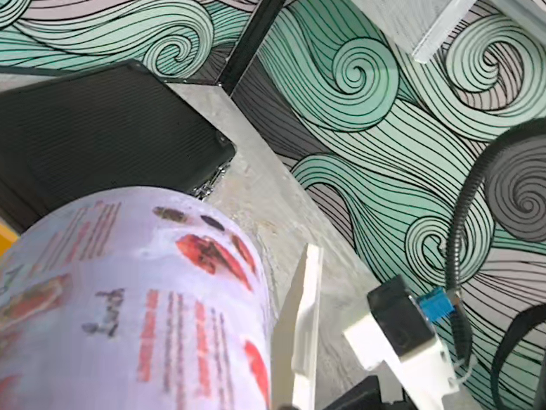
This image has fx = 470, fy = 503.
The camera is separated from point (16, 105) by 47.8 cm.
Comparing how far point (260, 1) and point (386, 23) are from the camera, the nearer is point (386, 23).
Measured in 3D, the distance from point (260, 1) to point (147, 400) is 87.3 cm.
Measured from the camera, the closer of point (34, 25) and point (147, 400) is point (147, 400).
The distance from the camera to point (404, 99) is 75.2 cm.
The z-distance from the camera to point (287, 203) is 75.7 cm.
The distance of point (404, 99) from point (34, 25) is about 55.9 cm.
